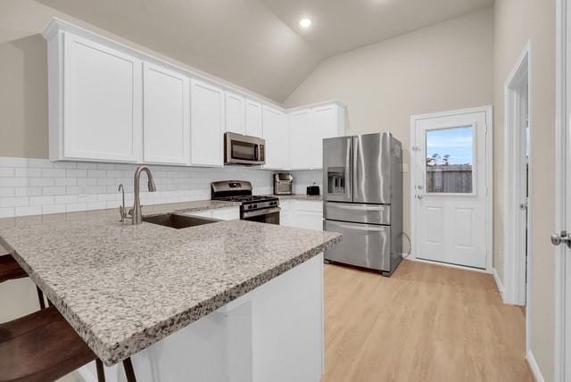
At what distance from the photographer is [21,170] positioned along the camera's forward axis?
1995mm

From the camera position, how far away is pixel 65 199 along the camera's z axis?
7.22ft

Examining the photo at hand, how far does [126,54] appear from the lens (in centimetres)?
232

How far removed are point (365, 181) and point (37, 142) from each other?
3225 mm

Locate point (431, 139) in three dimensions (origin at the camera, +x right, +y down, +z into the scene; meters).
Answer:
(2.00, -0.70, 3.50)

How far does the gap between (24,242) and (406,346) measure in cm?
225

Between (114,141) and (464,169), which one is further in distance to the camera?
(464,169)

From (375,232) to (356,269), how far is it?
22.8 inches

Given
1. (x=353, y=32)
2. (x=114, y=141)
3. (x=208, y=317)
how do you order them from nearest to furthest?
(x=208, y=317) < (x=114, y=141) < (x=353, y=32)

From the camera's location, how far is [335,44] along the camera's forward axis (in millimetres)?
3957

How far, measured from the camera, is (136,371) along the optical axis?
1.03m

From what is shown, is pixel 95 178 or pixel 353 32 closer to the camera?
pixel 95 178

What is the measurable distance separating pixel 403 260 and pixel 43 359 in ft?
12.6

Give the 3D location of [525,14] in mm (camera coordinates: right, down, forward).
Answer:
(1693, -1245, 1809)

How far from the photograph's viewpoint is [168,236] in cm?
112

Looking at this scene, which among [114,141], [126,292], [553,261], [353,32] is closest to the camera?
[126,292]

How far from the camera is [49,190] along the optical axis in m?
2.12

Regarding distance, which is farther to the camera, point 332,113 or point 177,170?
point 332,113

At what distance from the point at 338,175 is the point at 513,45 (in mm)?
2033

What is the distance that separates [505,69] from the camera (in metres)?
2.47

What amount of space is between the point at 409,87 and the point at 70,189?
4172 millimetres

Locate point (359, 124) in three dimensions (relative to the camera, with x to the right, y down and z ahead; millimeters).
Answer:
(1182, -1055, 4062)

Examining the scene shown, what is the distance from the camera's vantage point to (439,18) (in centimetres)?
335
